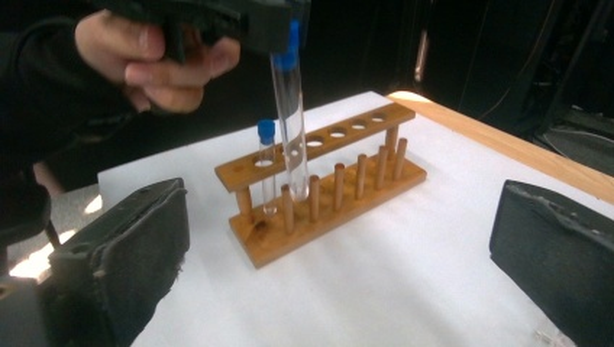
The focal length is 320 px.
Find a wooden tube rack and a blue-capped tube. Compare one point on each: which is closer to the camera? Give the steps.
Wooden tube rack: at (364, 184), depth ≈ 34.7 cm
Blue-capped tube: at (284, 61), depth ≈ 15.3 cm
Compare the depths: 15.3 < 34.7
Closer: blue-capped tube
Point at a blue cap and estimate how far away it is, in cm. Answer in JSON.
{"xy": [265, 125], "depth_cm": 27.1}
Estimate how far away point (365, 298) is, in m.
0.275
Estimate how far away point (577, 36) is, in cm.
123.4
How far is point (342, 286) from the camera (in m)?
0.285
